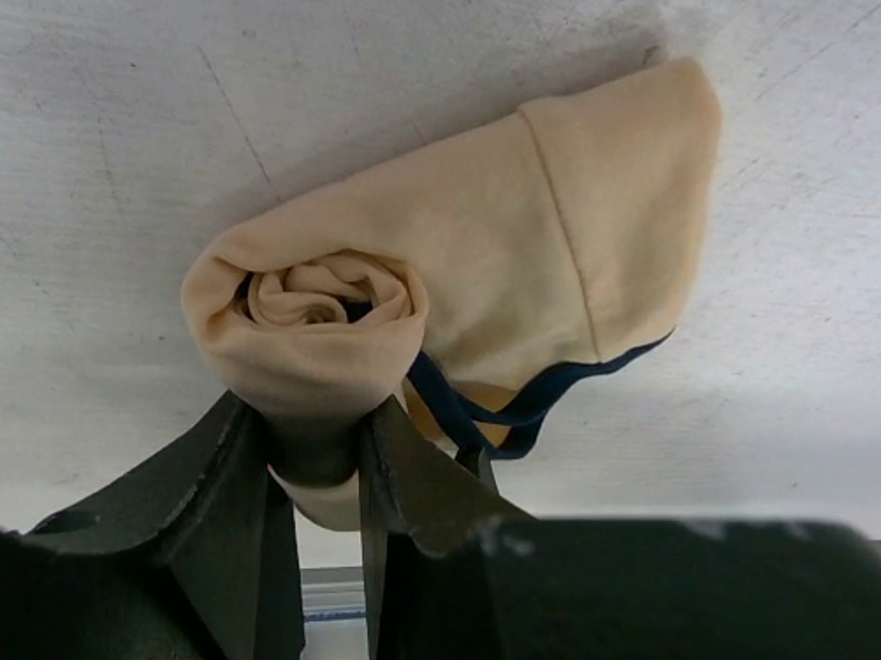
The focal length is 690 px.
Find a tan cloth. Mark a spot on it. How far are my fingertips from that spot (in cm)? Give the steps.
Where the fingertips would meet: at (317, 383), depth ≈ 14.9 cm
Tan cloth: at (526, 243), depth ≈ 12.2 cm
Ahead = object depth - fingertip depth = 12.2 - 14.9 = -2.7 cm
Right of the fingertips ≈ 3.8 cm
Down from the fingertips ≈ -2.8 cm
Straight-line distance = sqrt(ahead^2 + right^2 + down^2) = sqrt((-2.7)^2 + 3.8^2 + (-2.8)^2) = 5.4 cm
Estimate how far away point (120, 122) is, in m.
0.102
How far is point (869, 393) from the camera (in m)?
0.225
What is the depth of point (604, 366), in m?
0.155
